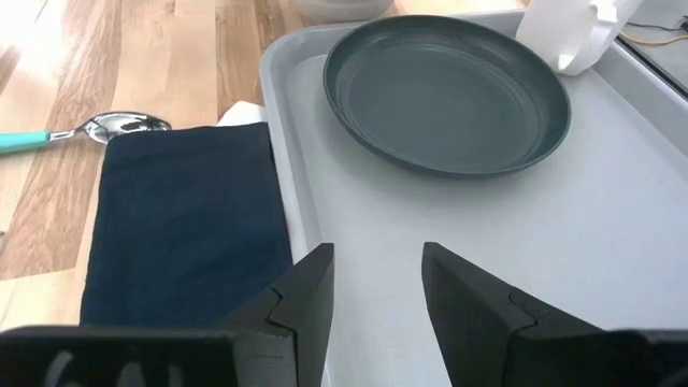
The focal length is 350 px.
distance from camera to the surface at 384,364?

19.1 centimeters

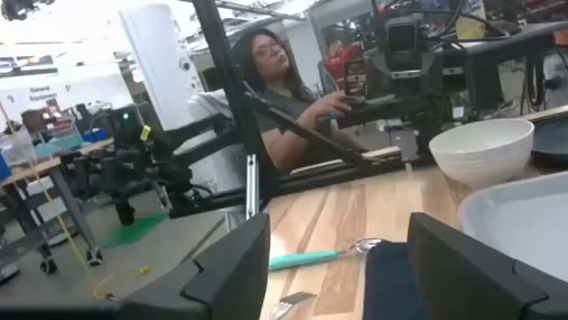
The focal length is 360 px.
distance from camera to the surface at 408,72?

54.9 centimeters

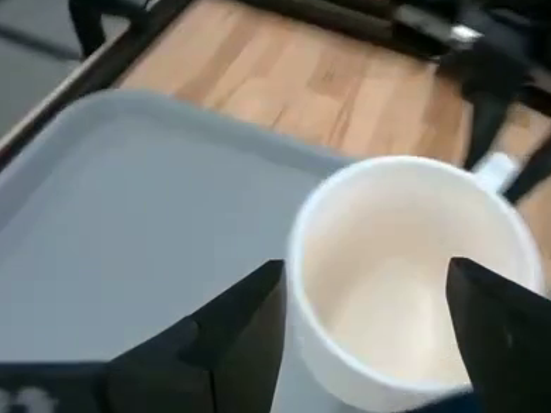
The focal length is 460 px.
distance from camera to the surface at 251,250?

37.6 centimeters

